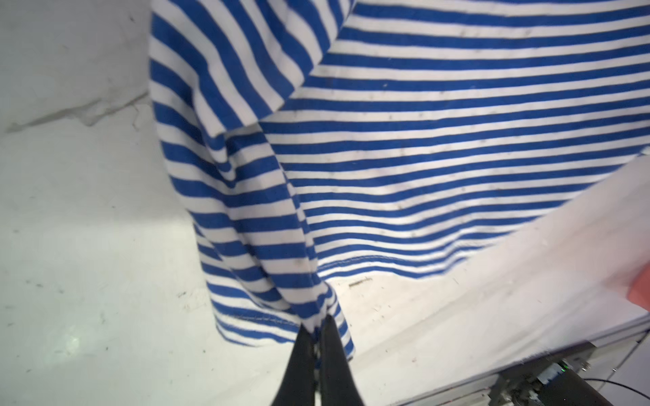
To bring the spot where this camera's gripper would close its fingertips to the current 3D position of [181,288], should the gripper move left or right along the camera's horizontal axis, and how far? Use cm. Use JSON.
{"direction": "left", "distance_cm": 7.6}

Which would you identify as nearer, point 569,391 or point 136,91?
point 136,91

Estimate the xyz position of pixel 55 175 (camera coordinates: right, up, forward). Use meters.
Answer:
(-0.106, 0.009, 0.092)

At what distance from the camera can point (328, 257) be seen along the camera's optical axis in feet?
0.443

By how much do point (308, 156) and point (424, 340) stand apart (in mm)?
211

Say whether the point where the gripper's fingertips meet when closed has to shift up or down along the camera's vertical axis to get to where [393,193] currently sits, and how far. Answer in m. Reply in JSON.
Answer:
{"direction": "up", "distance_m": 0.054}

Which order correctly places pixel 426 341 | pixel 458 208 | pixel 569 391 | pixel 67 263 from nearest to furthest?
pixel 67 263
pixel 458 208
pixel 426 341
pixel 569 391

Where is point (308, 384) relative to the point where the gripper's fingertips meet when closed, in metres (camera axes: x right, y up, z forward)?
(-0.002, 0.004, -0.032)

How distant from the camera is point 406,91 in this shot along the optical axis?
10.7 cm

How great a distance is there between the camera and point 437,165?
12.9cm

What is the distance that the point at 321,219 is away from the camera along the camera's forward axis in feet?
0.398

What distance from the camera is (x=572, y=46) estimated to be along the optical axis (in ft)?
0.407

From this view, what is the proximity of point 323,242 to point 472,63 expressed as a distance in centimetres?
11.3

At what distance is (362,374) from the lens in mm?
210

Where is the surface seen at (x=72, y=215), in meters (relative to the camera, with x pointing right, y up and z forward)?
(-0.107, -0.006, 0.098)

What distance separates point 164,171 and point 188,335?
0.097 metres

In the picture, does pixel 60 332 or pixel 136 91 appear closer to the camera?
pixel 136 91

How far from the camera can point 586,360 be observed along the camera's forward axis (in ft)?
1.201

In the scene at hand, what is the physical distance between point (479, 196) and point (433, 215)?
0.115ft

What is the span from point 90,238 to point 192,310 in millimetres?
61

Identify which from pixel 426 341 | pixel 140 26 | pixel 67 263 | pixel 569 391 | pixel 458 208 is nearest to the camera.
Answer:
pixel 140 26

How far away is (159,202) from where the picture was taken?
0.106 metres

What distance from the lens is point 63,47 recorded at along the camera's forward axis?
0.258 feet

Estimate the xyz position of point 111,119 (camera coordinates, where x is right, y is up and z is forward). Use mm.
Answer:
(-82, 30, 90)

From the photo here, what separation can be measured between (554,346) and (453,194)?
1.209ft

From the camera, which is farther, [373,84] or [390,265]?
[390,265]

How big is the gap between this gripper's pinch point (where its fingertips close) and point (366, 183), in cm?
6.9
